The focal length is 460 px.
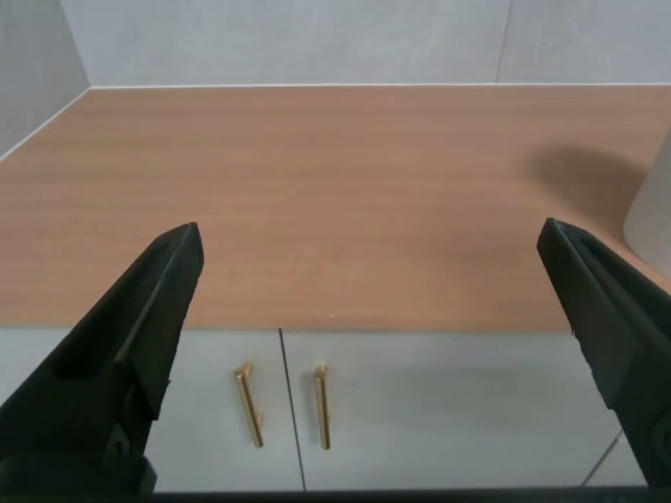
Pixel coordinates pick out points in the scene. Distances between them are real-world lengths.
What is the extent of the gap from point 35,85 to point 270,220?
0.53 meters

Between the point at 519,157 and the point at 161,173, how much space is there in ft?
1.64

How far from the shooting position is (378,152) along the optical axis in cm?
65.6

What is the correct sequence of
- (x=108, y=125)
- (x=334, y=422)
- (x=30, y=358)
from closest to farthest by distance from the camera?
(x=30, y=358) < (x=334, y=422) < (x=108, y=125)

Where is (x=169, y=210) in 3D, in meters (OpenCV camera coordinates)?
(-0.197, -0.049, 0.540)

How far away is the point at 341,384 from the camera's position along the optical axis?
48.5 centimetres

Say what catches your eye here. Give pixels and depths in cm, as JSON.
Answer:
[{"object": "counter", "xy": [341, 196], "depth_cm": 56.2}]

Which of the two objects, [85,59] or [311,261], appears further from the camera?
[85,59]

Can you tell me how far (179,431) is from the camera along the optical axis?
0.56 meters

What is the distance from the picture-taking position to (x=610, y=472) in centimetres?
63.9

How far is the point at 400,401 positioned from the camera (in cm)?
50.8

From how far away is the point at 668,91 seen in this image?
84.5 centimetres

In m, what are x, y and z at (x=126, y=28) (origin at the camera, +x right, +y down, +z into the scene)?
(-0.380, -0.405, 0.821)

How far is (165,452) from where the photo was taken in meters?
0.60

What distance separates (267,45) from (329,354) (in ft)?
2.08

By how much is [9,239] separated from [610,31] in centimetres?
99.4

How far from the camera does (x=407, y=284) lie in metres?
0.43

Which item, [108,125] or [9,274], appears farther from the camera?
[108,125]
